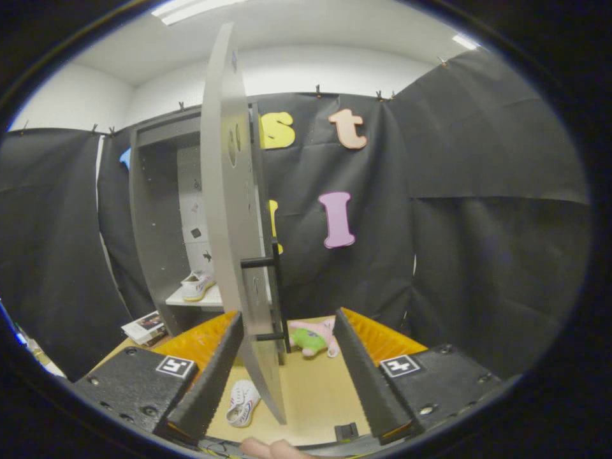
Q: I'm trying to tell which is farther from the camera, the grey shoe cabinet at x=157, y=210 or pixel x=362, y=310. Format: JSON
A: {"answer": "pixel x=362, y=310"}
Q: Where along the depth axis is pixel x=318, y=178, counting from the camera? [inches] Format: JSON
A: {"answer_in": 38.1}
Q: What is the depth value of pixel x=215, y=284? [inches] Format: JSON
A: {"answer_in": 25.6}
